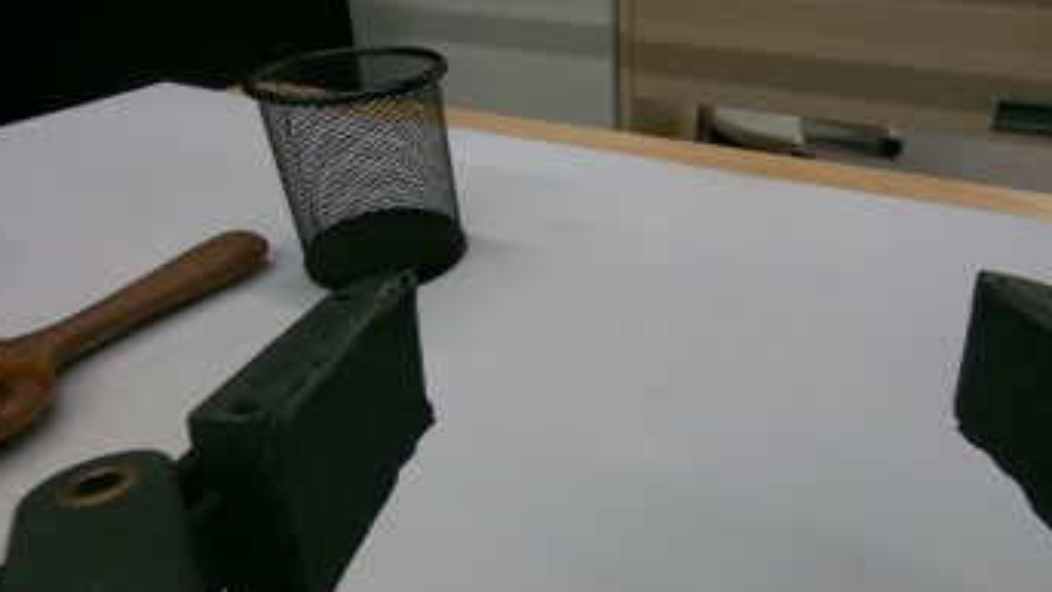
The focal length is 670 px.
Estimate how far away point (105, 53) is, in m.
1.278
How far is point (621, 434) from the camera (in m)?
0.242
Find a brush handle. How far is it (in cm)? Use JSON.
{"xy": [136, 302], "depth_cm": 29.1}
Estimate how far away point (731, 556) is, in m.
0.198
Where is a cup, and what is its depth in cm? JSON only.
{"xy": [357, 164], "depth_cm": 29.2}
